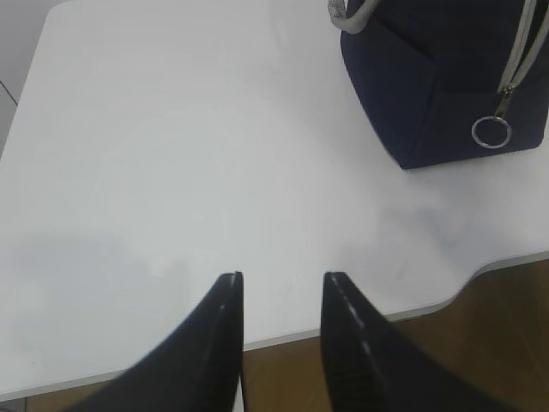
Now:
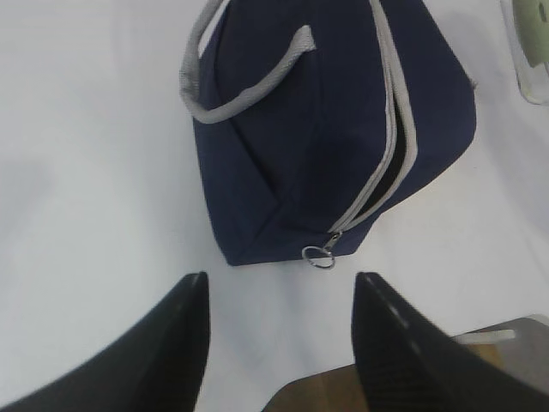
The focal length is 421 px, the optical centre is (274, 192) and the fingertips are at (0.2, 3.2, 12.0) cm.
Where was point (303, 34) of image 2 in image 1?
out of view
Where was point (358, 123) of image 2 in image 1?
out of view
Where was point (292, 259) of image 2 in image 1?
[467, 155]
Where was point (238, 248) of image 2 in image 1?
[407, 147]
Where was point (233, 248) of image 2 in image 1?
[403, 149]
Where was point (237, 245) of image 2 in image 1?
[406, 143]
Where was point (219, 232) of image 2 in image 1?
[385, 138]
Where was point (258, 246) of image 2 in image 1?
[428, 133]
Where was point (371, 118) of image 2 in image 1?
out of view
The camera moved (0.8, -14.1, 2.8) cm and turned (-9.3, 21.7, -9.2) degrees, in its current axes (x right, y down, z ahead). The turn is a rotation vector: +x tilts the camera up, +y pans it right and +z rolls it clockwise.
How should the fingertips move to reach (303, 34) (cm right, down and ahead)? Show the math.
Match in image 1: out of view, so can't triangulate
Estimated depth ≈ 22.7 cm
Right of the camera = (x − centre x) × depth / focal length = (303 − 274) × 22.7 / 421 = 1.6 cm
Down from the camera = (y − centre y) × depth / focal length = (34 − 192) × 22.7 / 421 = -8.5 cm
Offset = (right, down, depth) − fingertips = (1.6, -8.5, 22.7) − (0.2, 3.2, 12.0) = (1.4, -11.7, 10.7) cm
If I closed now, would that point be between the fingertips? no
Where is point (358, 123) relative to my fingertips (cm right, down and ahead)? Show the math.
Match in image 1: out of view, so can't triangulate
Estimated depth ≈ 21.5 cm
Right of the camera = (x − centre x) × depth / focal length = (358 − 274) × 21.5 / 421 = 4.3 cm
Down from the camera = (y − centre y) × depth / focal length = (123 − 192) × 21.5 / 421 = -3.5 cm
Offset = (right, down, depth) − fingertips = (4.3, -3.5, 21.5) − (0.2, 3.2, 12.0) = (4.1, -6.7, 9.5) cm
If I closed now, would that point be between the fingertips? no
